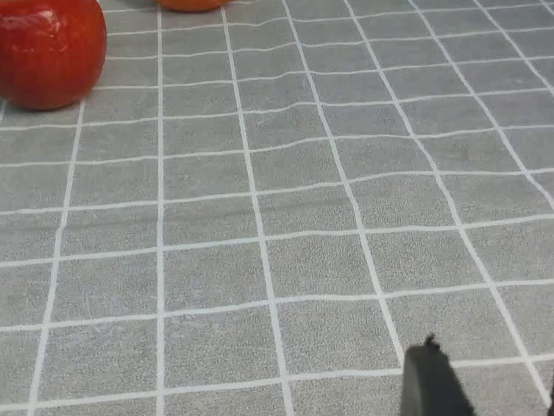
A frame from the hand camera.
Query: Find the depth of the surface at [210, 208]. Measure in millimetres.
Result: It's about 339 mm away.
Query: What is the distance between the camera and the surface at [490, 17]? Measure in millimetres.
Result: It's 503 mm away.
Query: Let me check the distance from the surface at [210, 208] to the surface at [524, 145]. Measure in millimetres.
Result: 179 mm
Query: Range to the surface at [536, 336]? Measure in millimetres.
Result: Roughly 277 mm.
Query: How far do you reckon the surface at [490, 17] is from the surface at [68, 19]? Measure in millimetres.
Result: Around 303 mm.
Query: Please compute the straight-line distance between the surface at [536, 336] and the surface at [305, 336]. Measure in millimetres.
Result: I'd say 94 mm.
Query: In terms of distance to the camera, which is greater: the surface at [305, 336] or the surface at [59, 181]?
Result: The surface at [59, 181] is deeper.
Query: What's the z-distance of the surface at [524, 145] from the camera? Measure in millimetres.
Result: Maybe 381 mm.
